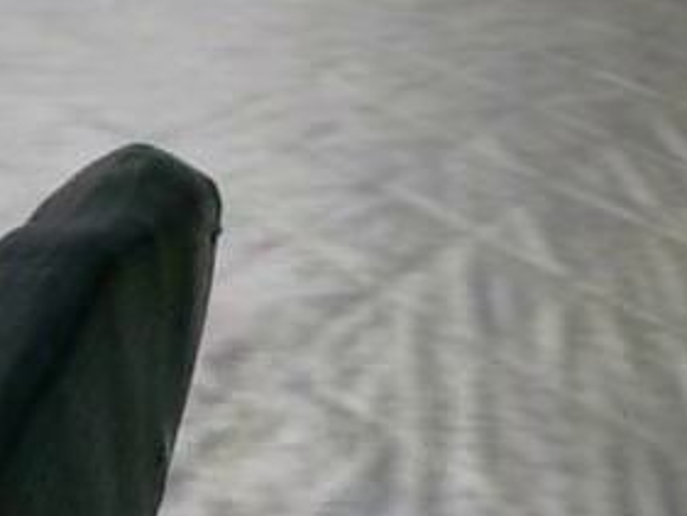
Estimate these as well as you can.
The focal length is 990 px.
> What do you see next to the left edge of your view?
A dark, round-tipped object
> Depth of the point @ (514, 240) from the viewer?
Approximately 0.752 meters.
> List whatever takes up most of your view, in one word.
Fabric
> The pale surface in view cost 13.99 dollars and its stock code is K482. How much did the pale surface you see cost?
It cost 13.99 dollars.
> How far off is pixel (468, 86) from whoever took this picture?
Approximately 0.944 meters.
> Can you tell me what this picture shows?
A blurry close view of a wrinkled, whitish-grey fabric-like surface, with a dark, round-tipped object coming in from the left.
